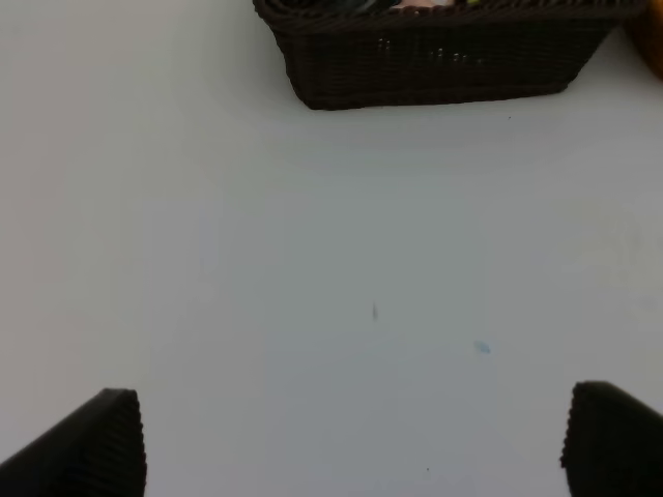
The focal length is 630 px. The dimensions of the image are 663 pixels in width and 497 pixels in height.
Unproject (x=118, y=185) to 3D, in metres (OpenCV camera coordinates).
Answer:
(-0.162, -0.050, 0.469)

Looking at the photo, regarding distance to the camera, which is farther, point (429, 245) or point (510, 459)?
point (429, 245)

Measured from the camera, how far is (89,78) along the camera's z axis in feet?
1.742

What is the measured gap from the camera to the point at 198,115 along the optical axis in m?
0.513

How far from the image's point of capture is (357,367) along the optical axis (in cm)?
39.5

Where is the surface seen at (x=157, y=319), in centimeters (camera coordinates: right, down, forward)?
(-11.6, 4.3, 40.8)

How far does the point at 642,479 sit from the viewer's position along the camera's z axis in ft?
0.292

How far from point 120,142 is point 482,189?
282mm

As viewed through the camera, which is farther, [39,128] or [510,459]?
[39,128]

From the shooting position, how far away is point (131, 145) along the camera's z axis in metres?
0.491

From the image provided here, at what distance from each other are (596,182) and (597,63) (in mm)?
145

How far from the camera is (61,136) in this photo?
49.3 cm

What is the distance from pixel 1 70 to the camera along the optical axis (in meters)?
0.531

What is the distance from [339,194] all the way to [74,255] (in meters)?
0.191

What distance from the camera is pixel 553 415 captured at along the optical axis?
1.251ft

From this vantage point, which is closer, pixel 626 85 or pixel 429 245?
pixel 429 245

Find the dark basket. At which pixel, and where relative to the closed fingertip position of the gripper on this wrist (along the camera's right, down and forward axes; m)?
[435,63], offset (0.072, -0.176, 0.362)

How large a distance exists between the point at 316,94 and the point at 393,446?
0.280m
